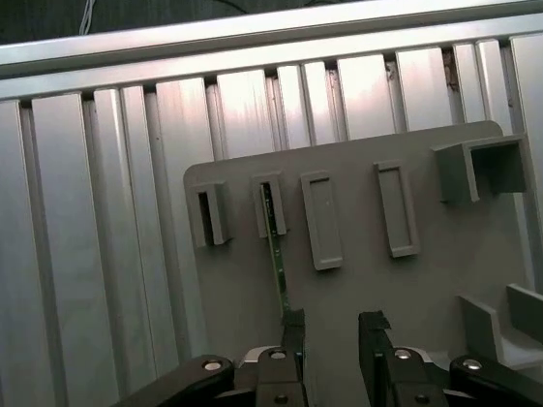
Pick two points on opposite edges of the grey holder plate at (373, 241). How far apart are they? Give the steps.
Actual span ≈ 20.5 cm
Opposite edges: (202, 296), (520, 248)
Apparent span = √((520 − 202)² + (296 − 248)²) = 322 px
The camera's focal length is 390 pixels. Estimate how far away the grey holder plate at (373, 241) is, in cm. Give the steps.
Depth = focal length × actual span / apparent span = 390 × 20.5 / 322 = 24.8 cm
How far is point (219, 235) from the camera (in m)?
0.220
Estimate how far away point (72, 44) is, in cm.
24.5
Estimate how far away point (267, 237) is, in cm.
23.9
